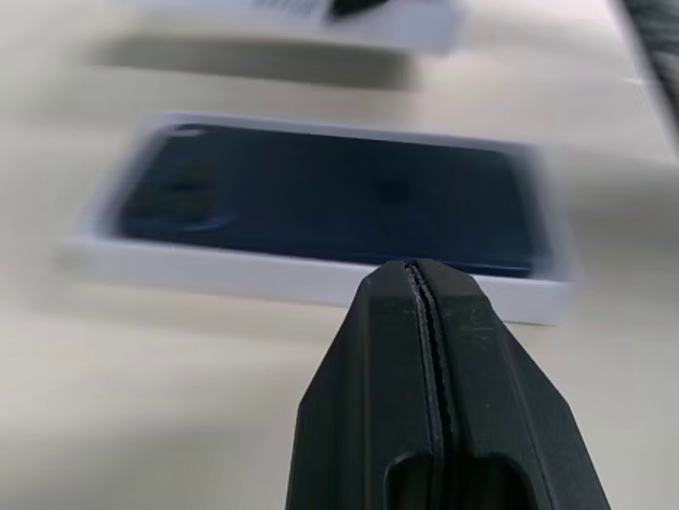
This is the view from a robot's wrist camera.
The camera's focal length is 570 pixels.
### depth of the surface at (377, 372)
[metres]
0.066 m

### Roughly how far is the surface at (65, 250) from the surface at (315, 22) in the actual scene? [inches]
6.5 in

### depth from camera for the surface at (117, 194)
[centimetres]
21.3 cm

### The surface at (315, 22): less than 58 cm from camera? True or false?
true

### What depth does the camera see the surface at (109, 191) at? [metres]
0.214 m

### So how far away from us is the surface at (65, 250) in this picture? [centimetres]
20.9 cm

